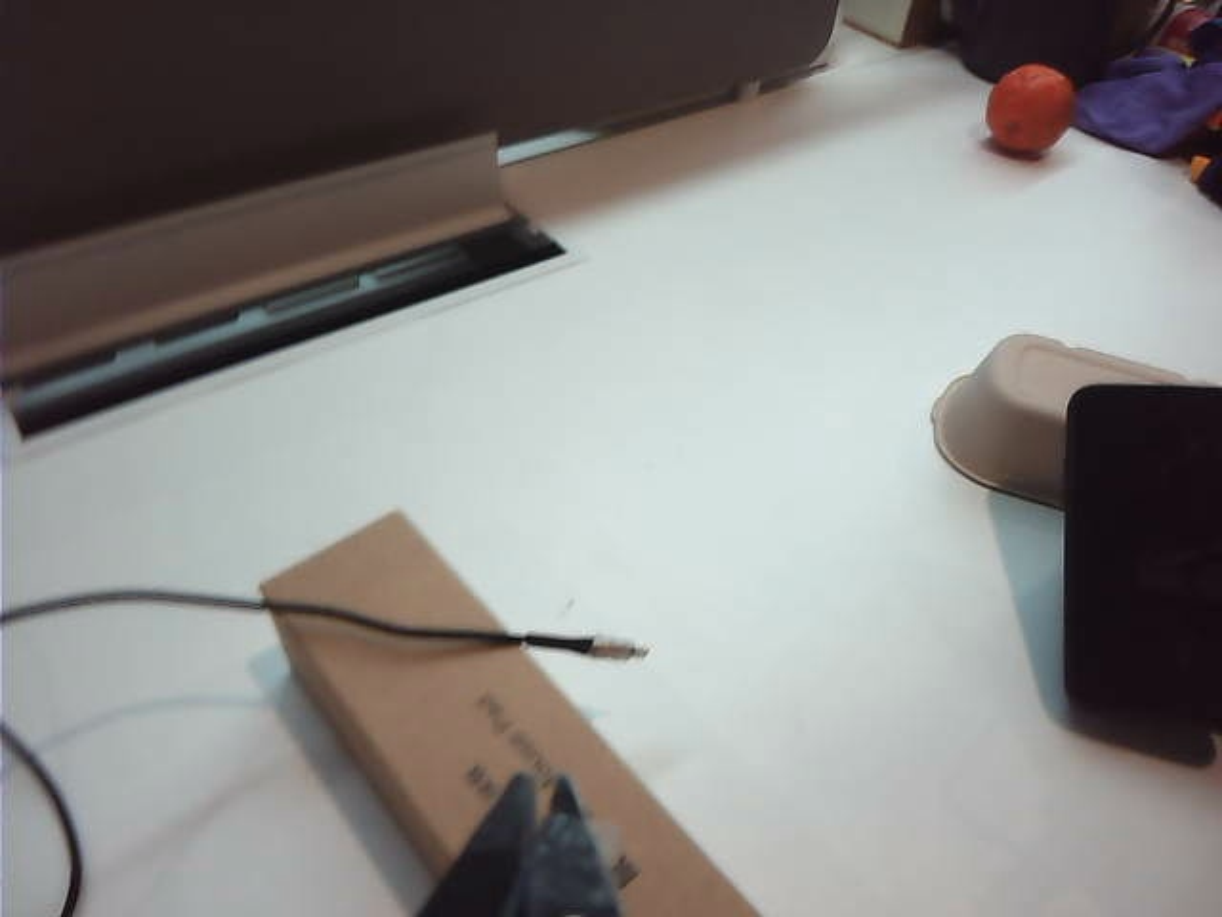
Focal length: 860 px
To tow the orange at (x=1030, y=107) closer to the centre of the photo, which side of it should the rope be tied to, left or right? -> Left.
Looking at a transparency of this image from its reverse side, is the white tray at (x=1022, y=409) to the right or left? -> Left.
